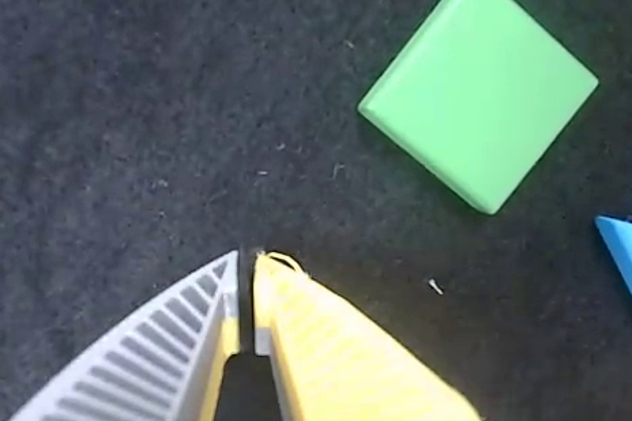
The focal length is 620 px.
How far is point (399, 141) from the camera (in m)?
0.124
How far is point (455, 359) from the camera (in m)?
0.135
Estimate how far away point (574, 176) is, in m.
0.134
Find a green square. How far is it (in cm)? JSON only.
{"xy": [477, 96], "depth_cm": 12.3}
